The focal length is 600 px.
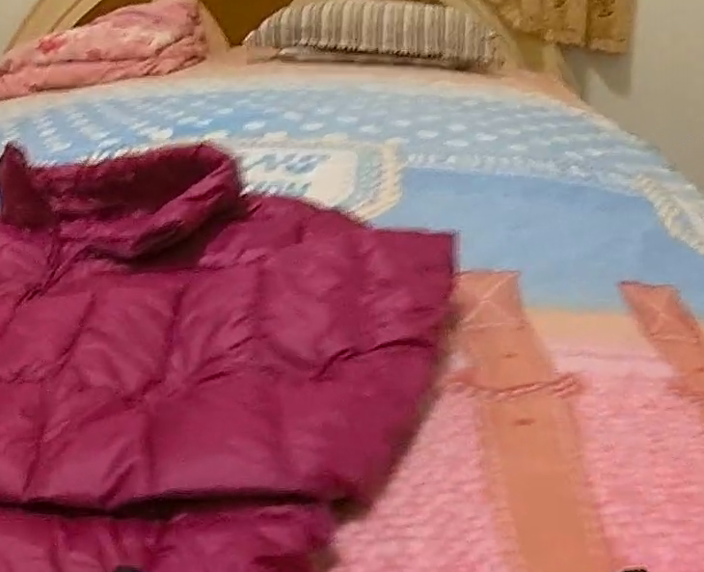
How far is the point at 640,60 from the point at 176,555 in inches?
76.58

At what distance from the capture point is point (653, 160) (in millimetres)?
836

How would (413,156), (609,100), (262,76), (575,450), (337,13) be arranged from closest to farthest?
(575,450) < (413,156) < (262,76) < (337,13) < (609,100)

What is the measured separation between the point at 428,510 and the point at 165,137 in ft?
2.063

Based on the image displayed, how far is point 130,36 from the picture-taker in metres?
1.360

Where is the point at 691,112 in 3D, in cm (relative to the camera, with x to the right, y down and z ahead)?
(109.2, -63.1, 166.7)

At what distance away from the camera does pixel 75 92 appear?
1200mm

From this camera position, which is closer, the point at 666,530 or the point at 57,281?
the point at 666,530

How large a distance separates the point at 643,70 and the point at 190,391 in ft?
6.197

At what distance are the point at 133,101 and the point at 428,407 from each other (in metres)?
0.957

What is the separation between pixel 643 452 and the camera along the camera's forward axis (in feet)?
0.751

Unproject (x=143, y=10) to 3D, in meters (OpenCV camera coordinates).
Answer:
(-0.626, -0.870, 1.589)

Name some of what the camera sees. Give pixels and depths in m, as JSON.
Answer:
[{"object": "magenta quilted puffer jacket", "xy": [56, 381], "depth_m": 0.226}, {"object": "folded pink quilt", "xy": [103, 52], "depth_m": 1.335}, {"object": "striped pillow", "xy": [383, 28], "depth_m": 1.397}]

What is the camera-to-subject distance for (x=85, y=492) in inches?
6.94

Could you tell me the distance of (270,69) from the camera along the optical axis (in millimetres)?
1300

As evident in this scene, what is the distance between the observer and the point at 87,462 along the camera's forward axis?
18.4 centimetres

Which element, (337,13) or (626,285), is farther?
(337,13)

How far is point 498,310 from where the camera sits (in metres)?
0.336
